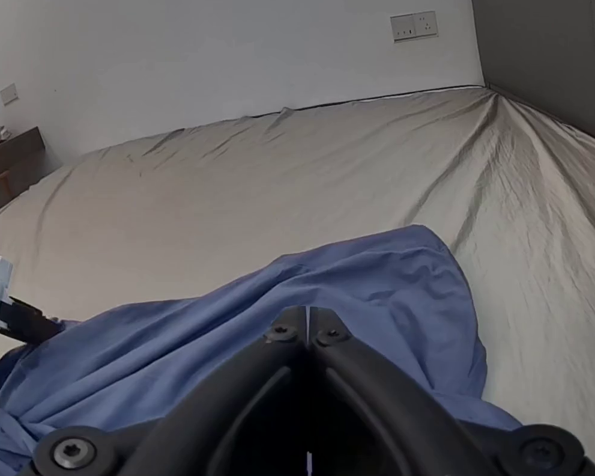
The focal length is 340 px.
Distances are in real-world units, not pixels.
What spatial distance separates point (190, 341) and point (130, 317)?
0.365 ft

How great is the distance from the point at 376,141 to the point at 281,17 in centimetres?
71.5

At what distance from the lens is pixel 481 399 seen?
9.18 inches

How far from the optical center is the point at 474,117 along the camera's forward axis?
2.582ft

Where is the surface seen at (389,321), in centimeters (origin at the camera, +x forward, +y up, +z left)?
(32.5, -8.5, -8.9)

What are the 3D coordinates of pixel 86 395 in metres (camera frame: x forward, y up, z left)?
(0.311, -0.185, 0.229)

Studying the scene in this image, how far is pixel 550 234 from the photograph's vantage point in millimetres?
367

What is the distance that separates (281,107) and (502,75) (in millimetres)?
852

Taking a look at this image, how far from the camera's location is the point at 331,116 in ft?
3.501

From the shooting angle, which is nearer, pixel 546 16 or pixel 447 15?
pixel 546 16

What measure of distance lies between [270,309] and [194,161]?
728mm

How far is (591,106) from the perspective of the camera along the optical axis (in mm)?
476

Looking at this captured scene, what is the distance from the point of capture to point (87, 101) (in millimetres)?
1392

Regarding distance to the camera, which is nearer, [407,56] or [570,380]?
[570,380]

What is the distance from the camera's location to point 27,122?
1.503 metres

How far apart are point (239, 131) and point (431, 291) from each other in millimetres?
987

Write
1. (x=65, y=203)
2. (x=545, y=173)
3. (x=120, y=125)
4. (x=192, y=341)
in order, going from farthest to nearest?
(x=120, y=125) > (x=65, y=203) > (x=545, y=173) > (x=192, y=341)

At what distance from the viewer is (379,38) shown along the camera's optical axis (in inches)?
43.00

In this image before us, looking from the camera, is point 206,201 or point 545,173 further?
point 206,201

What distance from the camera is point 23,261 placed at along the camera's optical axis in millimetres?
644

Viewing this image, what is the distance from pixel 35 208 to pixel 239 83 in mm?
923

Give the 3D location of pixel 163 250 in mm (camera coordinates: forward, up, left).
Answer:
(582, -28, 238)

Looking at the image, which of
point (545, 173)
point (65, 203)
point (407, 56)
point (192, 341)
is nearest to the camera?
point (192, 341)
